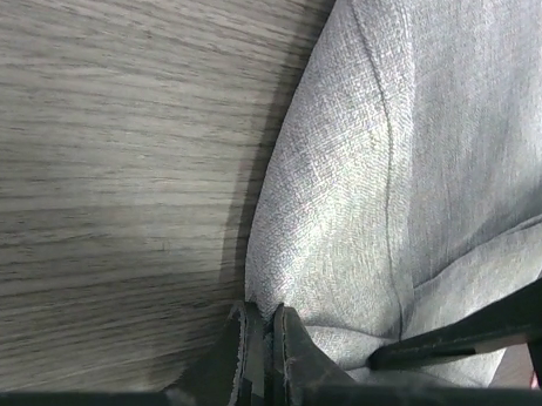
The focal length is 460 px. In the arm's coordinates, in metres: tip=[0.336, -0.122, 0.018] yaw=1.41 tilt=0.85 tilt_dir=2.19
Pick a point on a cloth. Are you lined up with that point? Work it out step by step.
Cloth: at (428, 180)
Where the gripper would land if lowered vertically: (254, 308)
Error right in the image ≈ 0.091 m
Error up in the image ≈ 0.035 m
Image right, in the arm's axes = (cos(yaw), sin(yaw)) = (cos(1.41), sin(1.41)) = (0.160, 0.987)
Image up, in the arm's axes = (-sin(yaw), cos(yaw)) = (-0.987, 0.160)
Move = error right × image right + error up × image up = 0.091 × (0.160, 0.987) + 0.035 × (-0.987, 0.160) = (-0.020, 0.095) m
Goal = tip + move = (0.336, -0.122) + (-0.020, 0.095) = (0.316, -0.027) m
Length of the move = √((-0.020)² + 0.095²) = 0.097 m
Lined up (within 0.02 m)? 0.097 ≥ 0.02, so no
